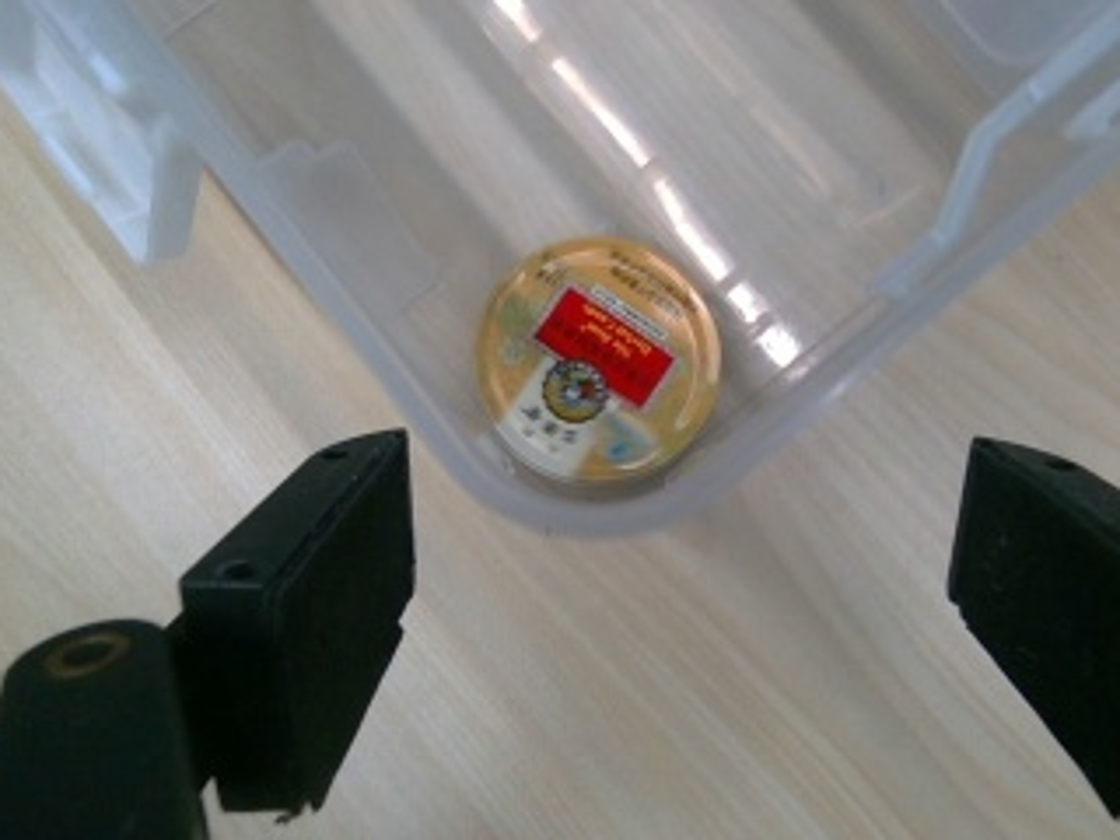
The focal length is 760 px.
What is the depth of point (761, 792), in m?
0.23
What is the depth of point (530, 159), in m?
0.25
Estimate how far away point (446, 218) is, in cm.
24.6
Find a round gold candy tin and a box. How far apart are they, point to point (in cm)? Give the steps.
Round gold candy tin: pixel (600, 351), depth: about 21.5 cm
Box: pixel (834, 145), depth: about 25.3 cm
Gap across the image: about 10.6 cm
Depth gap = 25.3 - 21.5 = 3.8 cm
Total distance = sqrt(gap across the image^2 + depth gap^2) = sqrt(10.6^2 + 3.8^2) = 11.3 cm
